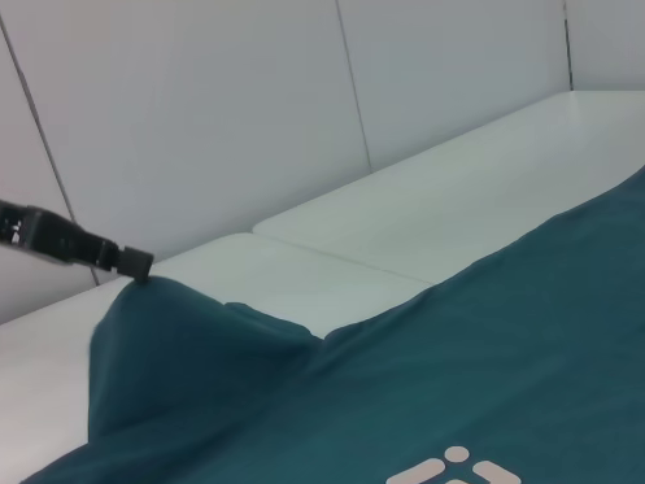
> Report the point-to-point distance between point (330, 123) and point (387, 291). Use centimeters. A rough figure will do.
39 centimeters
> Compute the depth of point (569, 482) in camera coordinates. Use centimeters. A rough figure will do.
39 centimeters
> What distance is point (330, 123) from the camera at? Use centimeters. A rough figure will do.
102 centimeters
